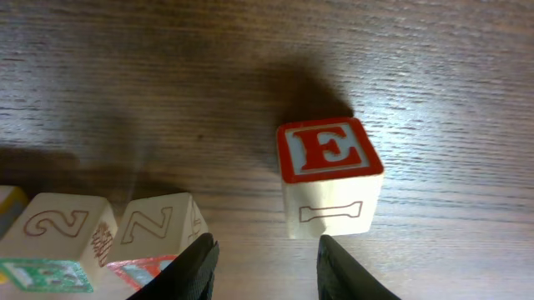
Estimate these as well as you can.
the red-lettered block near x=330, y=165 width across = 1.2 inches.
